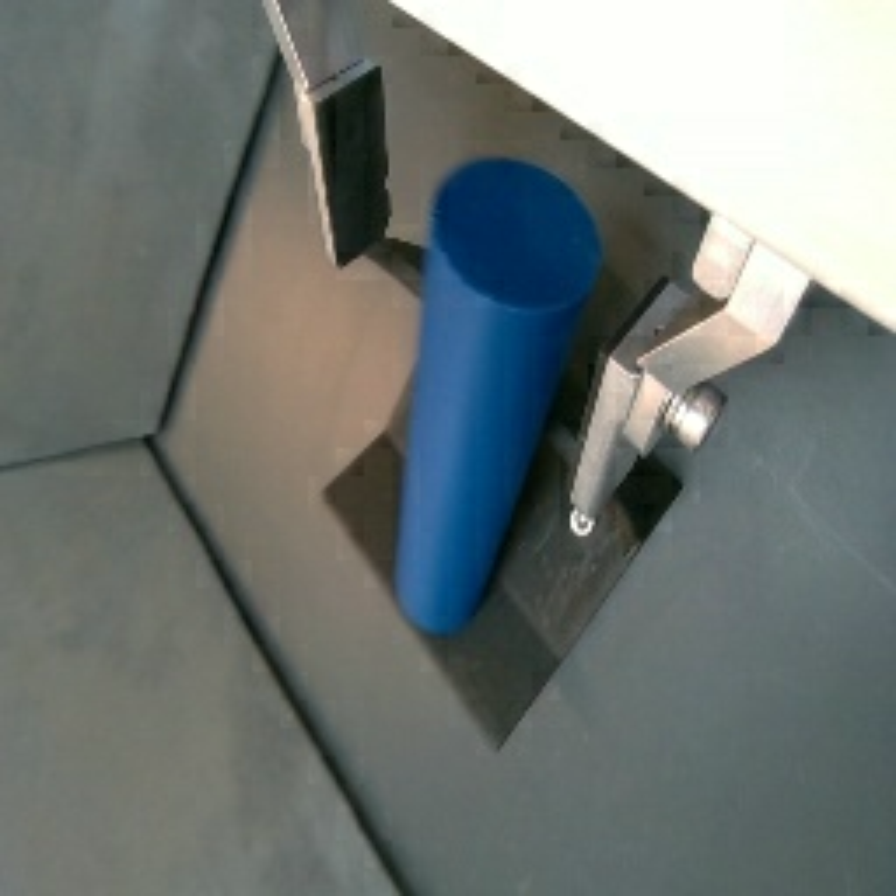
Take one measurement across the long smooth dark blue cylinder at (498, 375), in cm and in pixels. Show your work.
True size ≈ 14.4 cm
Edge pixels: (468, 622), (525, 167)
Size in the image = √((525 - 468)² + (622 - 167)²) = 459 px
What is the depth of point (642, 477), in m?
0.199
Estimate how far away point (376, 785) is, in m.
0.313
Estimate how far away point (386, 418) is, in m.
0.288
